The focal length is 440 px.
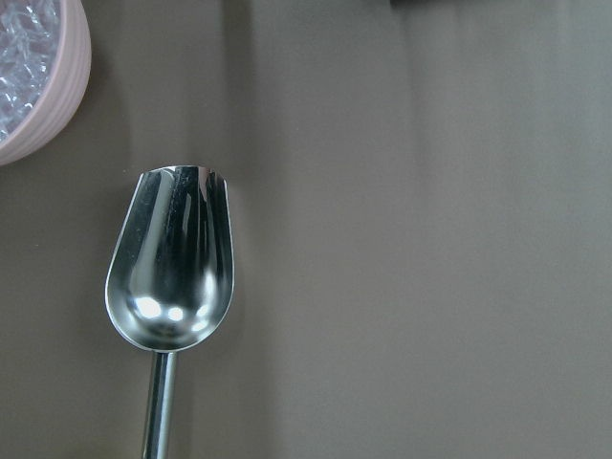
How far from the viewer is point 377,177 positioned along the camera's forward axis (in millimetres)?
370

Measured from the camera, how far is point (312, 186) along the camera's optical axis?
1.223 ft

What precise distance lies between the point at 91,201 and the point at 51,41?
0.127m

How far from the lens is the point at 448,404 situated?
36.9 centimetres

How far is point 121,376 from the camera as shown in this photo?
38.1 cm

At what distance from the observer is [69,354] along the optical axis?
383mm

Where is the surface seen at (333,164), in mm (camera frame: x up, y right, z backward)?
(53, 22, -372)

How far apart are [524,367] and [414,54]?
276mm

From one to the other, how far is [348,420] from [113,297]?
0.216m

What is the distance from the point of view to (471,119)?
0.367 m

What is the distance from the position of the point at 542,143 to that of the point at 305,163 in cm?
19.6

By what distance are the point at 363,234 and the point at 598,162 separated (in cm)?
20.1

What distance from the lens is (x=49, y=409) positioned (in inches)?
15.09

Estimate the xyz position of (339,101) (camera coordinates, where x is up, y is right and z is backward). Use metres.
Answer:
(0.106, 0.028, -0.371)

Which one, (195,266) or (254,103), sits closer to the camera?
(195,266)

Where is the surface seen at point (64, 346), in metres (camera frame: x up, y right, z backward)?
(-0.103, -0.210, -0.383)

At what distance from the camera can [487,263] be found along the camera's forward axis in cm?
36.7

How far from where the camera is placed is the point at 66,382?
38.3cm

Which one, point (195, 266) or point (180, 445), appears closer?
point (195, 266)

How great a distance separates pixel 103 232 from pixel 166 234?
0.070 m
